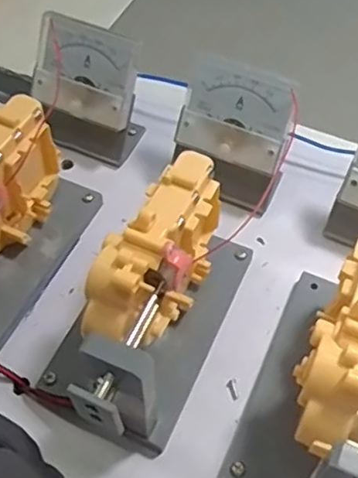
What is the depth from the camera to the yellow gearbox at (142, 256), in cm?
30.1
